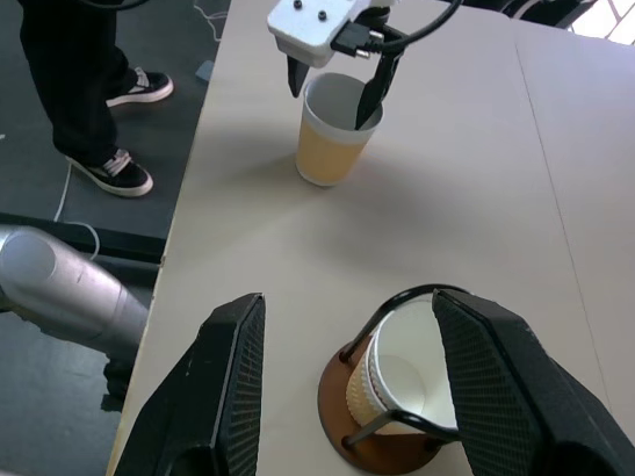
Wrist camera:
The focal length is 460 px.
Please determine whether point (x=526, y=336) is closer to the camera than point (x=617, y=316).
=> Yes
Point (x=354, y=454) and point (x=262, y=152): how much farther off is the second one?
=> 0.132 metres
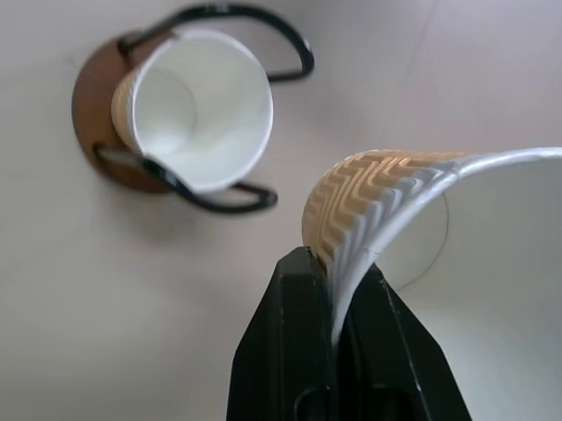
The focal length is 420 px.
Please determine whether point (x=318, y=192) is closer to the camera than point (x=112, y=82).
=> Yes
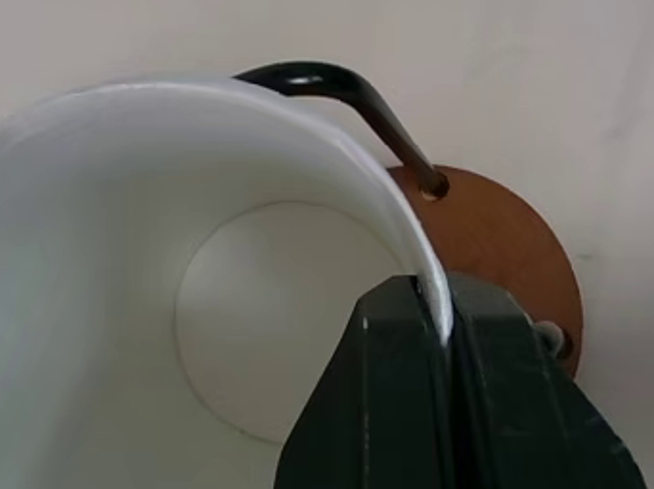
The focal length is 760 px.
Please determine whether point (x=408, y=251) is closer to the camera than point (x=557, y=169).
=> Yes
